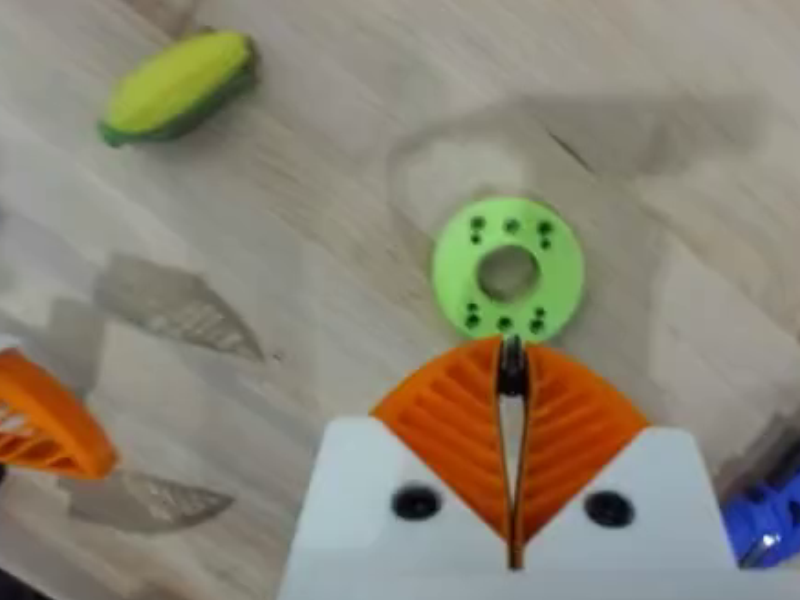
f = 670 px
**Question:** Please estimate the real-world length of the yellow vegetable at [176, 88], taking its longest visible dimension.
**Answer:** Approx. 9.3 centimetres

